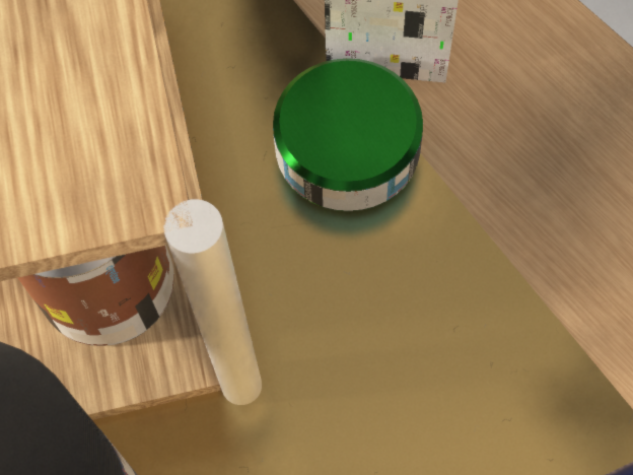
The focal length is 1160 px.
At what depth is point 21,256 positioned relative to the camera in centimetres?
42.6

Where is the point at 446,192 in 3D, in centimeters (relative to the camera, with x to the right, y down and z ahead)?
(7.6, -2.6, 66.9)

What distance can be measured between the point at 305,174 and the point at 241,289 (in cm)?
7.4

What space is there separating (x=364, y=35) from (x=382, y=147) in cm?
6.9

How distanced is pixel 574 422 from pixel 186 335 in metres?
0.21

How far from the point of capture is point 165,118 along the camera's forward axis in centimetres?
44.7

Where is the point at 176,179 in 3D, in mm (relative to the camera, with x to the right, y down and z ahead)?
(-53, -22, 437)

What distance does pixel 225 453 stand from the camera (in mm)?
612

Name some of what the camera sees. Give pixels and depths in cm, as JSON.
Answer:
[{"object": "can", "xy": [348, 134], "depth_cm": 64.5}]

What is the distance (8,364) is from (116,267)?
0.548 ft

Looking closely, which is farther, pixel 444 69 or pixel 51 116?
pixel 444 69

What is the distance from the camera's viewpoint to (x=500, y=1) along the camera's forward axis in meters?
0.72

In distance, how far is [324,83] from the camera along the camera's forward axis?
658mm

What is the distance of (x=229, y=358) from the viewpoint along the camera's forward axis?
0.55 metres

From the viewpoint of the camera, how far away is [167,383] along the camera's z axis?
24.24 inches

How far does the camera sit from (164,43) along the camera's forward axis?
699 millimetres

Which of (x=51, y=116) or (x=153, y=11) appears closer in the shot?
(x=51, y=116)
